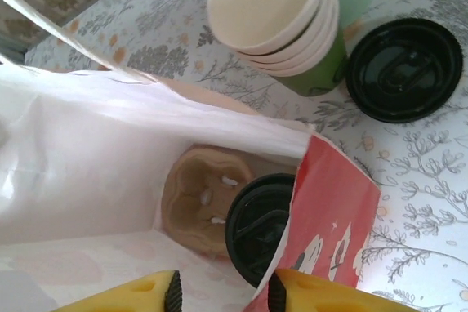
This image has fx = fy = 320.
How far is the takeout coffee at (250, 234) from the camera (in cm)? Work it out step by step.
Real size ≈ 7.6 cm
Edges: (236, 268), (276, 173)
Size in pixels = √((276 − 236)² + (268 − 173)²) = 103 px
Distance from the camera = focal length × real size / size in pixels = 320 × 7.6 / 103 = 23.6 cm
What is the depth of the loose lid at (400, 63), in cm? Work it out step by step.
Real size ≈ 9.0 cm
Edges: (377, 28), (433, 112)
Size in pixels = √((433 − 377)² + (112 − 28)²) = 101 px
Distance from the camera = focal length × real size / size in pixels = 320 × 9.0 / 101 = 28.5 cm
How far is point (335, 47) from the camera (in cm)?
26.8
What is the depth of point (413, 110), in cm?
27.2
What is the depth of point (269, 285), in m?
0.09
